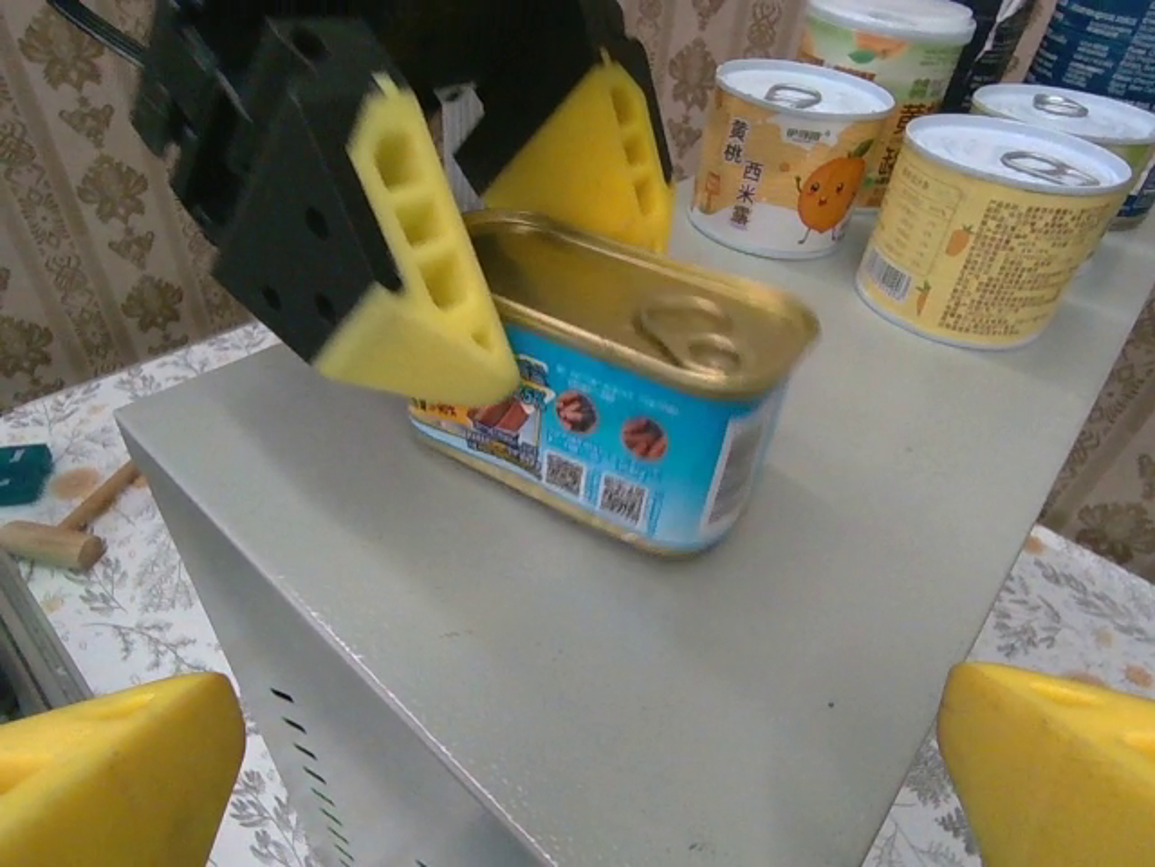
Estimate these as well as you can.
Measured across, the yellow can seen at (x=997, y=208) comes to 3 inches.
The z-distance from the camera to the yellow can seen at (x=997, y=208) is 9 inches.
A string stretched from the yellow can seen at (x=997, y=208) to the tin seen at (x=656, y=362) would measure 6 inches.
